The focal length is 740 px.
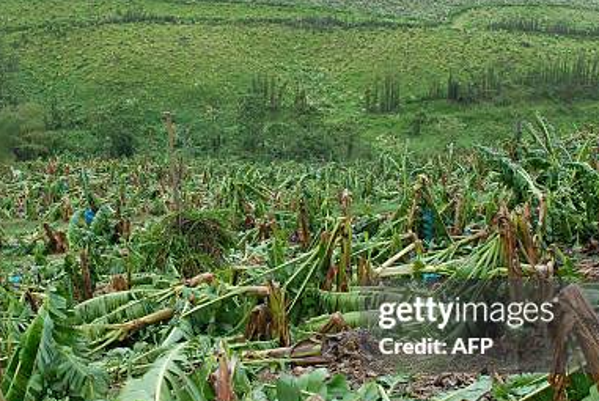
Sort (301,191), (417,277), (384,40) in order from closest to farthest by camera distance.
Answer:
(417,277), (301,191), (384,40)

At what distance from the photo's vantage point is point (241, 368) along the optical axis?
3214 mm

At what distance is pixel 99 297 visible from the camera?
5.38 metres

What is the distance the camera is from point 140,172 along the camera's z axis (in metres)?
20.2

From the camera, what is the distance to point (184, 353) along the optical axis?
3.86 meters

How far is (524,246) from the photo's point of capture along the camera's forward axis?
192 inches

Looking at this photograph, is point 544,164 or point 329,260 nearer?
point 329,260

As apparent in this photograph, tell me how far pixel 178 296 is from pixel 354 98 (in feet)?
128

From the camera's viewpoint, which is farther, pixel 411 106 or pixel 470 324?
pixel 411 106

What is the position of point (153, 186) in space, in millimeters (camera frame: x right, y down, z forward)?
(-3604, -348, 18227)

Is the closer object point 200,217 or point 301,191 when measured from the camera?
point 200,217

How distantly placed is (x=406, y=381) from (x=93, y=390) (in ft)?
4.74

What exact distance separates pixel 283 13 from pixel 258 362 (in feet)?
189

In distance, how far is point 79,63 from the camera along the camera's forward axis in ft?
157

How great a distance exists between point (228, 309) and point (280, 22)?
174 feet

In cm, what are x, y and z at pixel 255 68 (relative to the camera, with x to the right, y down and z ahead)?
(-283, -845, 4781)

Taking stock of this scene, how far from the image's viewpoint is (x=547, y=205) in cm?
623

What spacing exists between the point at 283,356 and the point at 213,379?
1.32 m

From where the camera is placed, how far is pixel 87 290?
6.96m

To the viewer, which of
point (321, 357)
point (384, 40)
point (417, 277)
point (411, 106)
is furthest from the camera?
point (384, 40)

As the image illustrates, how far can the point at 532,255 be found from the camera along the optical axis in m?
4.79

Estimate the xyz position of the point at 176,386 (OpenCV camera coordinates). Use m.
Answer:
(-0.49, 0.74, 2.92)

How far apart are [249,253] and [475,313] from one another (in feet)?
13.3
